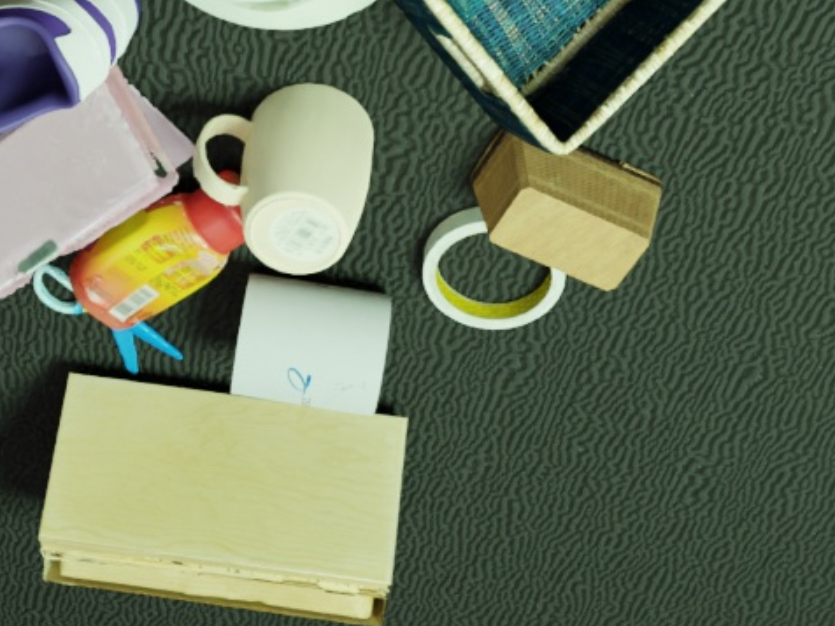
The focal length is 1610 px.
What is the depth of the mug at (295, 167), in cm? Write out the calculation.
Endpoints: (293, 84), (293, 275)
Actual size ~ 11.8 cm
Apparent size = 275 - 84 = 191 px
Distance from the camera = focal length * actual size / apparent size = 1610 * 11.8 / 191 = 99.5 cm
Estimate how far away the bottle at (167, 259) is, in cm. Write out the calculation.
Endpoints: (82, 306), (235, 208)
Actual size ~ 12.1 cm
Apparent size = sqrt((235 - 82)**2 + (306 - 208)**2) = 182 px
Distance from the camera = focal length * actual size / apparent size = 1610 * 12.1 / 182 = 107.0 cm
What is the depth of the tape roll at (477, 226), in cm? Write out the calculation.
Endpoints: (431, 230), (545, 315)
Actual size ~ 9.5 cm
Apparent size = sqrt((545 - 431)**2 + (315 - 230)**2) = 142 px
Distance from the camera = focal length * actual size / apparent size = 1610 * 9.5 / 142 = 107.7 cm
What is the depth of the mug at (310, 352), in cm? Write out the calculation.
Endpoints: (237, 332), (386, 355)
Actual size ~ 10.4 cm
Apparent size = sqrt((386 - 237)**2 + (355 - 332)**2) = 151 px
Distance from the camera = focal length * actual size / apparent size = 1610 * 10.4 / 151 = 110.9 cm
